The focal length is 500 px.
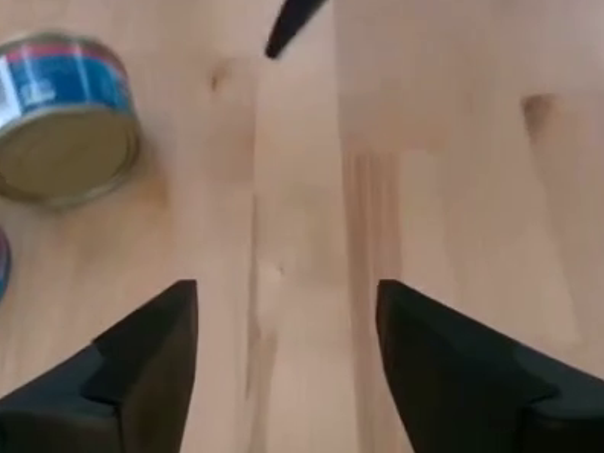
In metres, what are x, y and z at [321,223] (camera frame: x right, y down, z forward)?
(0.009, -0.002, 0.252)

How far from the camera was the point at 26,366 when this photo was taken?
22.5 centimetres

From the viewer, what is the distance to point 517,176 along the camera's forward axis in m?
0.259

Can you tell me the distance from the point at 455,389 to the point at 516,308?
0.170m

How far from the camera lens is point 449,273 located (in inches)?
9.39

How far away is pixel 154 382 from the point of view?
7.1cm

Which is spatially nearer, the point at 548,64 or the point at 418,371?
the point at 418,371

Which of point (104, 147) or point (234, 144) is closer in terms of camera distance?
point (104, 147)

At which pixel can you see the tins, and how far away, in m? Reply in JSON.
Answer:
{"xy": [49, 115], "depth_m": 0.197}

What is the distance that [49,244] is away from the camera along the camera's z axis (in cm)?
25.3

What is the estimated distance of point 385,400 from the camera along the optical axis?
0.707ft

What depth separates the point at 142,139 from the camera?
0.918ft

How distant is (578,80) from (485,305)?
14.0 centimetres

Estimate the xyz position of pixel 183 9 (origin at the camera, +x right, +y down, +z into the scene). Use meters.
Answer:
(-0.080, -0.147, 0.325)

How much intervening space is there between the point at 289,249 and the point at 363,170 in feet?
0.193

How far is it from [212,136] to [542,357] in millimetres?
232

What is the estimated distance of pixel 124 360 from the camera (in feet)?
0.217

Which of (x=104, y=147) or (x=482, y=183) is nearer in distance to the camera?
(x=104, y=147)
